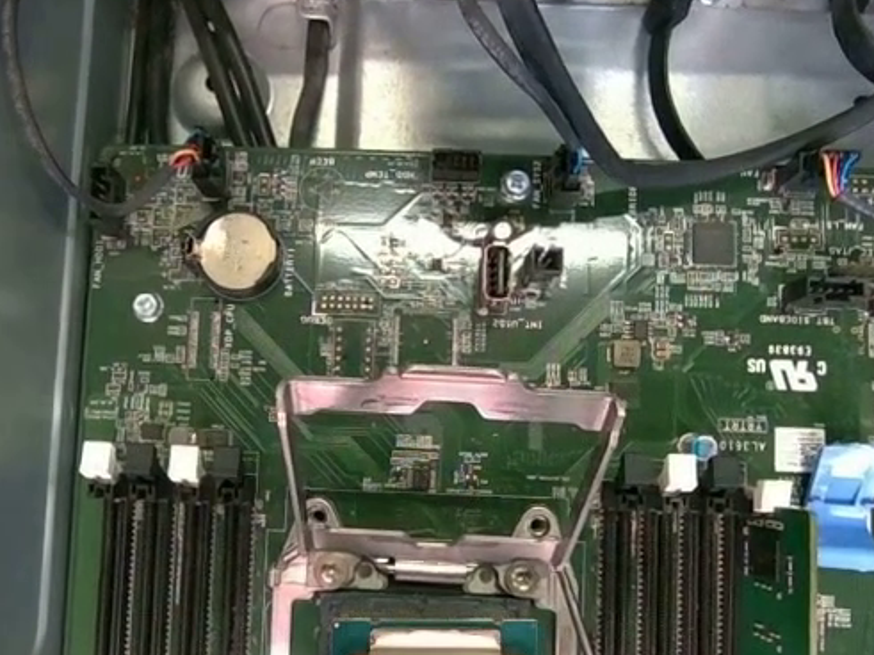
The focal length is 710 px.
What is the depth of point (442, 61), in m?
0.20
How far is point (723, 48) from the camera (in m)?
0.20
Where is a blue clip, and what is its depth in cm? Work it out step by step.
Position in the image: (848, 477)
Edge pixels: (841, 568), (850, 444)
Apparent size = √((850 - 841)² + (568 - 444)²) = 124 px
True size ≈ 3.0 cm
Distance = focal length · true size / apparent size = 710 · 3.0 / 124 = 17.2 cm
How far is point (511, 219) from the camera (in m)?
0.18
